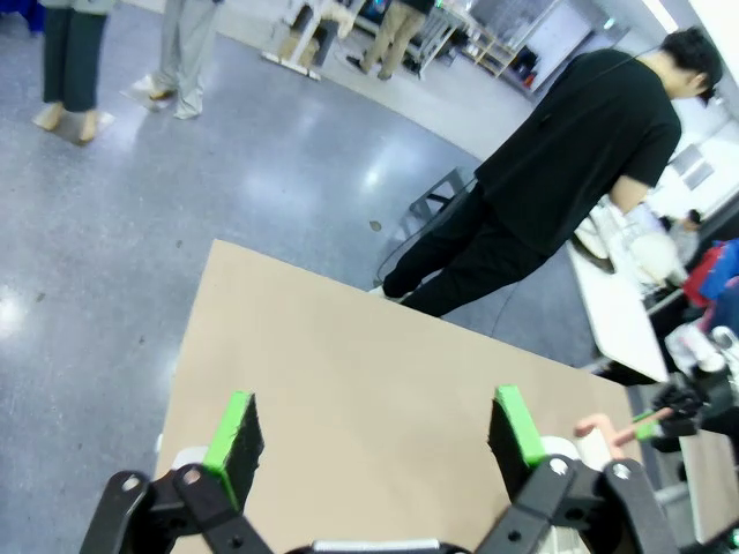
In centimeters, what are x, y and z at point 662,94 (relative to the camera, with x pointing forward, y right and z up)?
(74.4, 69.5, 44.9)

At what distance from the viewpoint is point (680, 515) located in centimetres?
159.4

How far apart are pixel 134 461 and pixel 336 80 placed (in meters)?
2.90

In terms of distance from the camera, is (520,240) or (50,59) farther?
(50,59)

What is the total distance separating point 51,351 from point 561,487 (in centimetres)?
140.5

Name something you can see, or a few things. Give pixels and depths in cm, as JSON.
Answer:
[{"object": "table", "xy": [345, 358], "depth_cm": 62.2}]

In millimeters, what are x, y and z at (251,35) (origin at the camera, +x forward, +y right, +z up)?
(2738, -900, 1908)

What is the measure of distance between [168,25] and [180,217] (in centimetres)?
102.3

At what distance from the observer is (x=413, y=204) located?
7.818ft

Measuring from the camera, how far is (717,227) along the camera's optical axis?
4066 millimetres

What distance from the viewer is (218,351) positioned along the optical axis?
51.8 cm

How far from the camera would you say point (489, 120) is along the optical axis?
4.37m

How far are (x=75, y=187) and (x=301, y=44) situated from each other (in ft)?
6.27

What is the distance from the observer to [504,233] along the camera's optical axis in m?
1.11

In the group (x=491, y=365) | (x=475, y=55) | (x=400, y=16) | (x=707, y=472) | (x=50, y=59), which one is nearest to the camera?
(x=491, y=365)

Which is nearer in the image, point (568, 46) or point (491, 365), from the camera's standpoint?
point (491, 365)

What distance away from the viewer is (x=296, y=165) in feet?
6.94

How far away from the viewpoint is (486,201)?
112.6 centimetres
